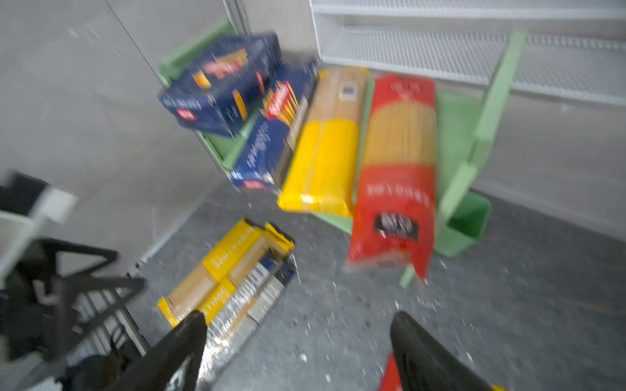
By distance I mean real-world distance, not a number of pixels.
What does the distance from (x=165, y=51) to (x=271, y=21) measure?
0.945 feet

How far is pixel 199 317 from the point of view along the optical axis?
8.7 cm

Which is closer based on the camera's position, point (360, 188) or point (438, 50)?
point (360, 188)

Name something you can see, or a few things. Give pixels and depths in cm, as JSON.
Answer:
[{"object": "red bag", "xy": [396, 169], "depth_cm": 22.9}, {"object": "small green cup", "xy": [469, 220], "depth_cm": 44.2}]

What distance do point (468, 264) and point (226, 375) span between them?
0.526 m

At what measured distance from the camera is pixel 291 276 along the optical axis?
19.72 inches

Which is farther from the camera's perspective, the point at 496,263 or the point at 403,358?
the point at 496,263

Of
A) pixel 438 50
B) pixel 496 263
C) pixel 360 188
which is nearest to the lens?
pixel 360 188

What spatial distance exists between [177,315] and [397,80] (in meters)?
0.599

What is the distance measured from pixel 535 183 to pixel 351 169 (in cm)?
49.4

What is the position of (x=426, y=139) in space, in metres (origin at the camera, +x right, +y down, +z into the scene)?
(0.144, -0.061, 0.253)

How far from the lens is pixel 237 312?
1.459ft

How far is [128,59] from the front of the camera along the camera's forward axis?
0.488m

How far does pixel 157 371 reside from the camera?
62 mm

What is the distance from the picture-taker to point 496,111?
175 millimetres

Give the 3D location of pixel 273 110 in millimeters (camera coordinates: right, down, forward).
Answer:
(-43, -122, 335)

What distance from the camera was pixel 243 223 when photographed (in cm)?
58.4

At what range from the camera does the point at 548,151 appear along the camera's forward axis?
0.425 meters
